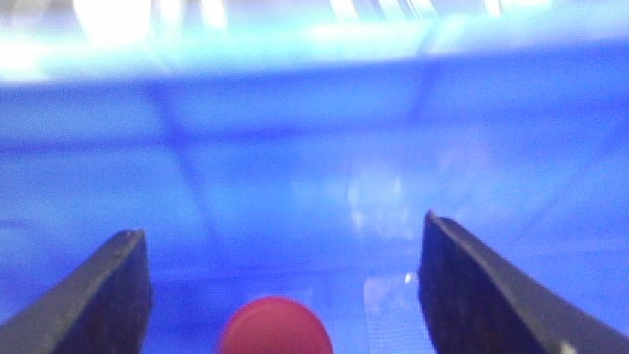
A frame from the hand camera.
Q1. 0.023 metres forward along the gripper axis — would that still leave it short of the red button at pixel column 274, row 349? Answer in JSON.
A1. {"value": true}

Q2. From the gripper's perspective, how far above or below its aim is the red button at pixel column 274, row 349? Give it in meters. A rough figure will do. Answer in JSON. Positive means up.
A2. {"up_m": -0.07}

